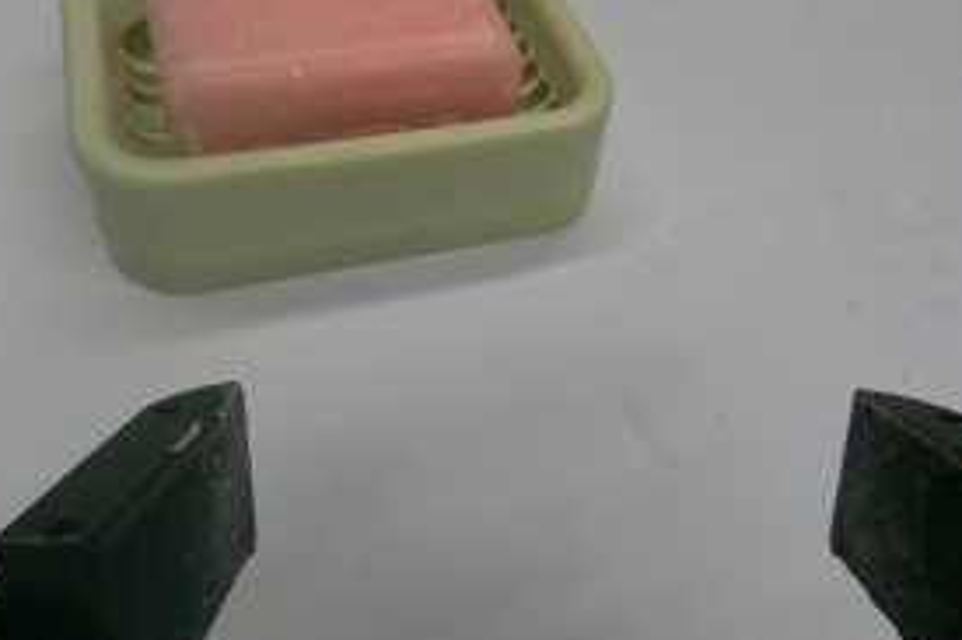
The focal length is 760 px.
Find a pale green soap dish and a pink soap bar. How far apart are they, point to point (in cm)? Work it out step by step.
Pale green soap dish: at (239, 218), depth ~ 16.1 cm
Pink soap bar: at (306, 50), depth ~ 15.6 cm
Offset in the image plane ~ 3.7 cm
Depth offset = 16.1 - 15.6 = 0.5 cm
Straight-line distance = sqrt(offset in the image plane**2 + depth offset**2) = sqrt(3.7**2 + 0.5**2) = 3.7 cm
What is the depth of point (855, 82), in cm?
24.6
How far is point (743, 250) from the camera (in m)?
0.20
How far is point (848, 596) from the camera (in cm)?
15.4
